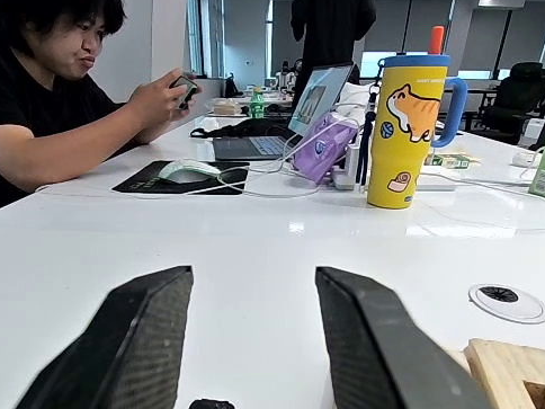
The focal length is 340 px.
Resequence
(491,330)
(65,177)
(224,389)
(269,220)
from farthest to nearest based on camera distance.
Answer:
(65,177), (269,220), (491,330), (224,389)

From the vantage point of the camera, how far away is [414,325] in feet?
0.209

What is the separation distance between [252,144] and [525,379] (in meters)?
0.926

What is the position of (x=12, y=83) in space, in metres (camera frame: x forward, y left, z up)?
(0.711, 0.536, 0.247)

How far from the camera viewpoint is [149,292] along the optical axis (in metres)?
0.069

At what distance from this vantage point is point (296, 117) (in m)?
1.139

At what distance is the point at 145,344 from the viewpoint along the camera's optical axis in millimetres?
62

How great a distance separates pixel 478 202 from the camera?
1.972ft

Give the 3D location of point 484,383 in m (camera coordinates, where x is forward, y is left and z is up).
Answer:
(0.188, -0.119, -0.100)

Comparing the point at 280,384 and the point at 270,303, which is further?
the point at 270,303

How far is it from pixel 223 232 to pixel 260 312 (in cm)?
18.2

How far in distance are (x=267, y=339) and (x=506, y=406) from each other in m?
0.142

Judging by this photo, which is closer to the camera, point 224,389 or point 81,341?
point 81,341

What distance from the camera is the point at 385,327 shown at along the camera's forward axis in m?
0.063

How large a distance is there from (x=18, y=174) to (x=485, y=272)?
0.726 metres

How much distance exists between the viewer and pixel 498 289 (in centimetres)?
32.3

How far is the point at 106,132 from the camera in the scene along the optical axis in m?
0.689

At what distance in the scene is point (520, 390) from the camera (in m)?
0.181

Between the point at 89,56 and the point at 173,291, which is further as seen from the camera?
the point at 89,56

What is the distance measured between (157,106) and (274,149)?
351 mm

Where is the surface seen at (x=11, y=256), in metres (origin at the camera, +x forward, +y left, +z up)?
(0.344, 0.279, -0.055)

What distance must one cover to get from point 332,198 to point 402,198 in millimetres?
108

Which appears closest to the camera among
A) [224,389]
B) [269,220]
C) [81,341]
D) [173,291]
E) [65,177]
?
[81,341]
